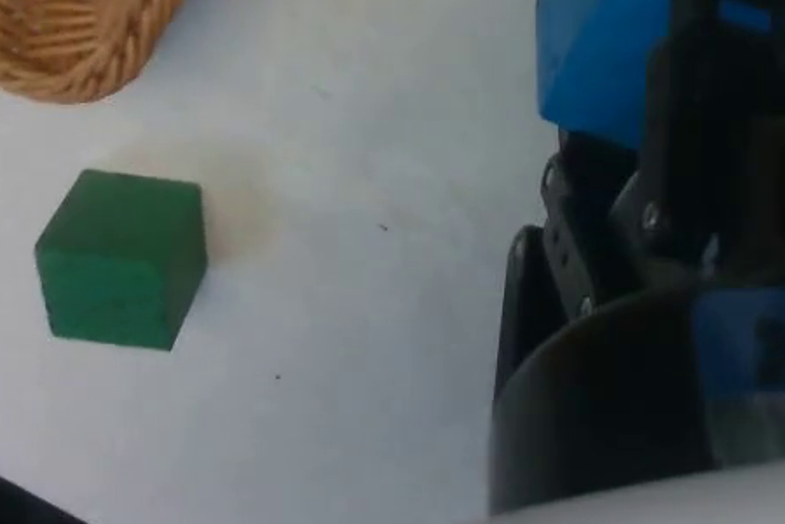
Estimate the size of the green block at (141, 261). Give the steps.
True size ≈ 7.3 cm
Endpoints: (35, 248), (205, 270)
Size in pixels = sqrt((205 - 35)^2 + (270 - 248)^2) = 171 px
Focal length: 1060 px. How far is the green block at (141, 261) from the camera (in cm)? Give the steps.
Depth = focal length * true size / size in pixels = 1060 * 7.3 / 171 = 45.3 cm
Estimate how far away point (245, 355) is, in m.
0.502
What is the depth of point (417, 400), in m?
0.509
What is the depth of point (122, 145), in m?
0.436
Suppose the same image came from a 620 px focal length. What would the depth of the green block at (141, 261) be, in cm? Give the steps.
Depth = focal length * true size / size in pixels = 620 * 7.3 / 171 = 26.5 cm
